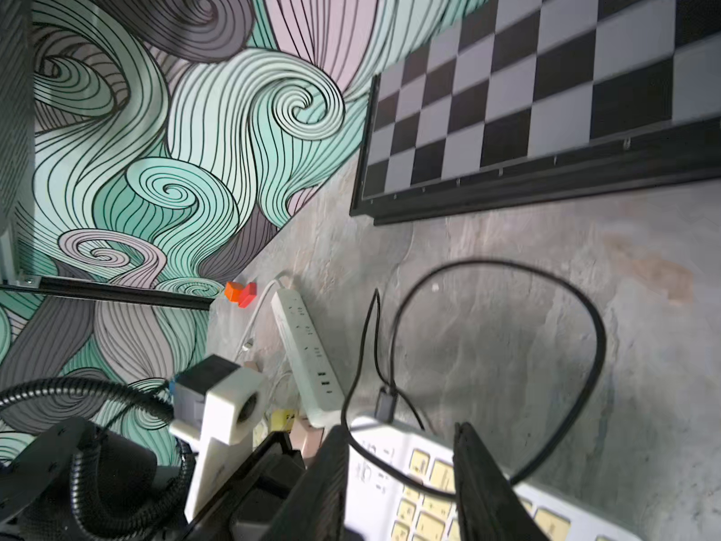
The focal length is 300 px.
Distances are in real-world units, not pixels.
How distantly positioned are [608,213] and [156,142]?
0.59 metres

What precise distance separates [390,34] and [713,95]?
1.127 feet

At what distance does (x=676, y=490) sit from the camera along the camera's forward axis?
0.498ft

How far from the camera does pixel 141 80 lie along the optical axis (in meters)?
0.42

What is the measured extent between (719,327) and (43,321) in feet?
3.71

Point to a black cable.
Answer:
(600, 346)

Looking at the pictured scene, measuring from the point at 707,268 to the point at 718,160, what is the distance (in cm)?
5.8

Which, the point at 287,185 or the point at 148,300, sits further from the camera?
the point at 148,300

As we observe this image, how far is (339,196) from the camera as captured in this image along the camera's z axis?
0.49 m

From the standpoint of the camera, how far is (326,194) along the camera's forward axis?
52.5 centimetres

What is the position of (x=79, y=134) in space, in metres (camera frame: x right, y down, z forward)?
(-0.395, -0.180, 0.480)

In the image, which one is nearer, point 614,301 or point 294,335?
point 614,301

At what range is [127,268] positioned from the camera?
797 millimetres

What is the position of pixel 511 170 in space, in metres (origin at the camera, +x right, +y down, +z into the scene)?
(0.118, -0.072, 0.223)

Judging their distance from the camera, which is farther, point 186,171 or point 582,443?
point 186,171

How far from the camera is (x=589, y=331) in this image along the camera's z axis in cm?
19.9

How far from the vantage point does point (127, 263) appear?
782mm

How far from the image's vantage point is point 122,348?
2.793ft
